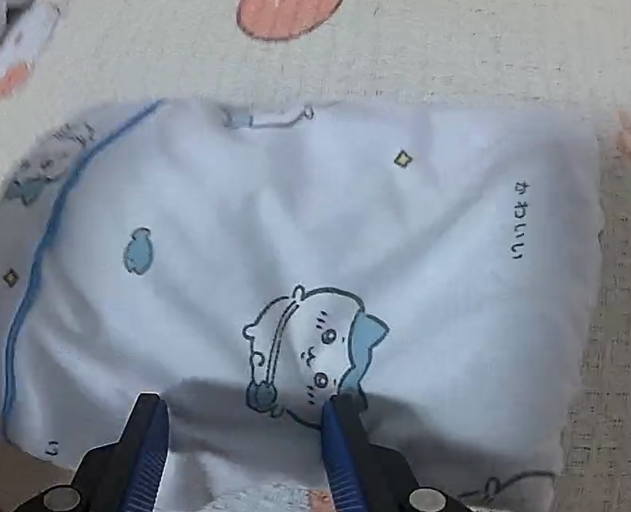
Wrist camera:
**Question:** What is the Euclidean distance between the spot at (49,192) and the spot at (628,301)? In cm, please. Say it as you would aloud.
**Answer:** nineteen centimetres

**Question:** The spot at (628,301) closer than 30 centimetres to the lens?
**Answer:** yes

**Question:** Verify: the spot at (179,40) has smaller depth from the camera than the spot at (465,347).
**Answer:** no

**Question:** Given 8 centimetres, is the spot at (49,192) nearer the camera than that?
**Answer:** no

